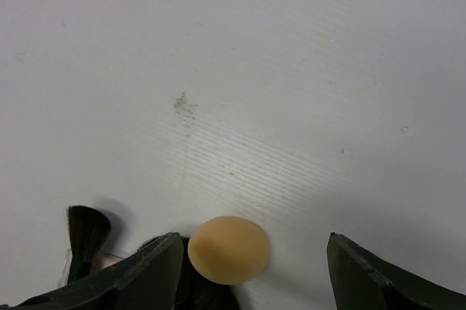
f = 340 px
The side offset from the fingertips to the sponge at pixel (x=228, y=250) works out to 1.3 cm to the left.
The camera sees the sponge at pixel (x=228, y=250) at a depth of 18.6 cm.
